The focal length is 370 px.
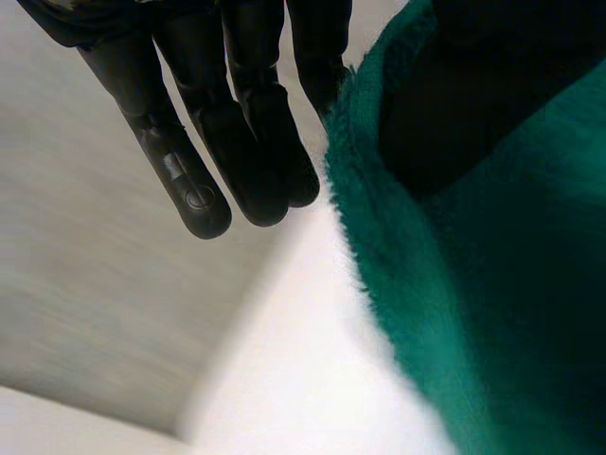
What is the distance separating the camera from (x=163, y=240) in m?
0.538

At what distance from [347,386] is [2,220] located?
47.9 cm

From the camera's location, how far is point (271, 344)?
519mm

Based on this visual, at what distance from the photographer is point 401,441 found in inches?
9.61

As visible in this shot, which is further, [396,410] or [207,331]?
[207,331]

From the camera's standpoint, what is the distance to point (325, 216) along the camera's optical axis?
1.973 feet

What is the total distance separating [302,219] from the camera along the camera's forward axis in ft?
1.956

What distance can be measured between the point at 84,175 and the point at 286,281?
32.5cm

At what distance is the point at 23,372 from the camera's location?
1.658 ft

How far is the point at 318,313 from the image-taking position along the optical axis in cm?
44.2

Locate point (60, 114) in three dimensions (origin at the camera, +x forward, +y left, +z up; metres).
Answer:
(0.481, 0.318, 0.152)

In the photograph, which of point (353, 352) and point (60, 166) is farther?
point (60, 166)

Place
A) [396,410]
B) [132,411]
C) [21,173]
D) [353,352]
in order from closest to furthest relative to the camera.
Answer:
[396,410], [353,352], [21,173], [132,411]

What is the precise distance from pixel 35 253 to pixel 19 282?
4.4cm

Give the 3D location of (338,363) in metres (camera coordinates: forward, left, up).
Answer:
(0.353, -0.033, -0.126)

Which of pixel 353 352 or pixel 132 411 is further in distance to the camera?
pixel 132 411

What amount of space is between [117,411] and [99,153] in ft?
1.238

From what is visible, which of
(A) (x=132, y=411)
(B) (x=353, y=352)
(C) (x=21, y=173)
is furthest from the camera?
(A) (x=132, y=411)

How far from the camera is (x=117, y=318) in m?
0.532

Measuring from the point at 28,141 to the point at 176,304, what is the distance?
290 millimetres

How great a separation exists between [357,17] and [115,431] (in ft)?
2.335

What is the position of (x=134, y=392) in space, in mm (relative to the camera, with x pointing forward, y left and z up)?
(552, 253, -243)

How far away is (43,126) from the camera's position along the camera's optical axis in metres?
0.477
